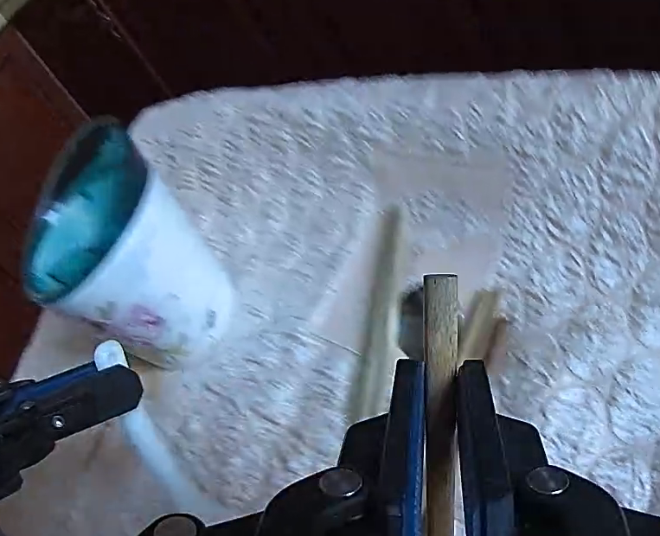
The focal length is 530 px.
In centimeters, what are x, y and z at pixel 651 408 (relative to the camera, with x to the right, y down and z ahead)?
(13.8, 6.4, 19.8)

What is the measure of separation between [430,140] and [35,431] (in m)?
0.261

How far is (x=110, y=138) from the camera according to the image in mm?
326

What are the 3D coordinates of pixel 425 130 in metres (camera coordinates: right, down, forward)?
(0.057, -0.084, 0.314)

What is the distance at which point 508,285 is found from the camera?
0.268 meters

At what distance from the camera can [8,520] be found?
1.205 ft

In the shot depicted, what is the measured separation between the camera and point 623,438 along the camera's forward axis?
19.8 centimetres

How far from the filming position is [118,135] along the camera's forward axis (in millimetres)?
305

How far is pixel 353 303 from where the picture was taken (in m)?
0.316

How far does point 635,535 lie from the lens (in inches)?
2.43

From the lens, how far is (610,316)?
229 millimetres

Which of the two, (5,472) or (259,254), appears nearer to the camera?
(5,472)

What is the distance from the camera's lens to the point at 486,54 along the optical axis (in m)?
0.752

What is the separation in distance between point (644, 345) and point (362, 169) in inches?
8.24

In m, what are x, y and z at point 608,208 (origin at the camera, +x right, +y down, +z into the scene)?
(0.140, -0.030, 0.242)

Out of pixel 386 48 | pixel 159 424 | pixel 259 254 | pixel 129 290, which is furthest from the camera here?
pixel 386 48

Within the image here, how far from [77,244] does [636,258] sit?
0.357 metres

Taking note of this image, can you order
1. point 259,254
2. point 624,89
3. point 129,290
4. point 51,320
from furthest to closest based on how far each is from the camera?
point 51,320, point 259,254, point 129,290, point 624,89

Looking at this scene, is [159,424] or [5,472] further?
[159,424]

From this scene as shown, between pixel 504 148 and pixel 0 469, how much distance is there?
0.285m

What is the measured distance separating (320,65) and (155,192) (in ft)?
2.252

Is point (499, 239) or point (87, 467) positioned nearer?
point (499, 239)

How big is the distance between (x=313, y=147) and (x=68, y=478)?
1.029 ft
